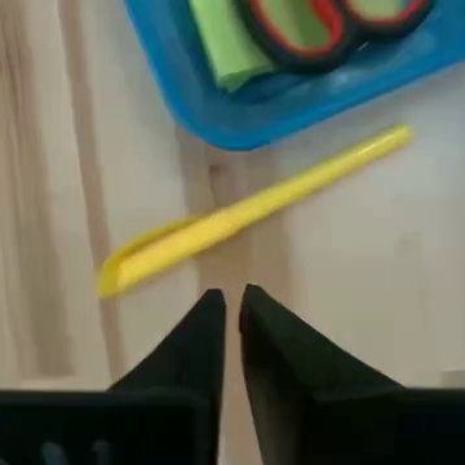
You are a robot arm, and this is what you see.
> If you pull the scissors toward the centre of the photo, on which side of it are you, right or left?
left
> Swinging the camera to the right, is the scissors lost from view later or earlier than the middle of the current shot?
later
